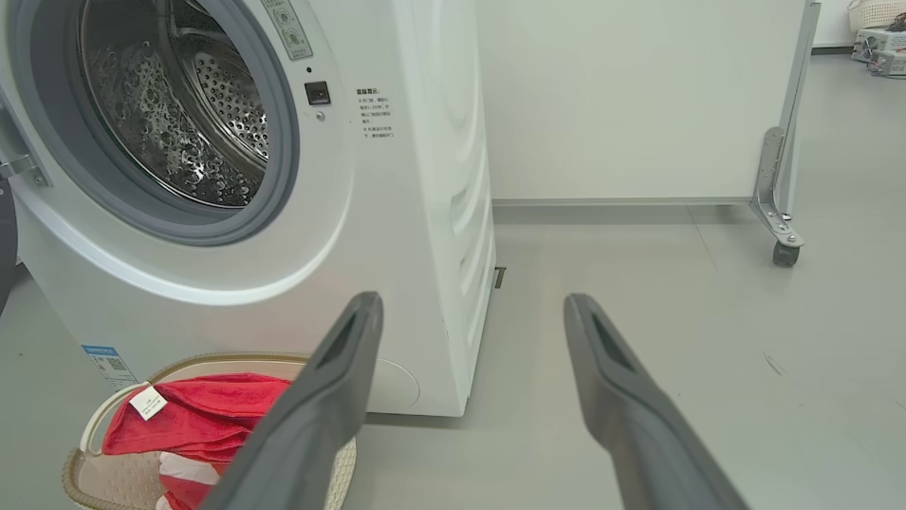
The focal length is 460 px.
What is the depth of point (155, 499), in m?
0.563
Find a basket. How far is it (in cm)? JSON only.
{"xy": [875, 10], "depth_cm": 262.5}
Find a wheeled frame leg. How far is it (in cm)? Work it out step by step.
Pixel: (765, 208)
Endpoints: (763, 139), (782, 265)
Size in the image = √((782 − 763)² + (265 − 139)²) = 127 px
True size ≈ 26.3 cm
Depth = focal length × true size / size in the image = 460 × 26.3 / 127 = 95.3 cm
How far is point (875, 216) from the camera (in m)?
1.016
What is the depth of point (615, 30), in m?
0.868
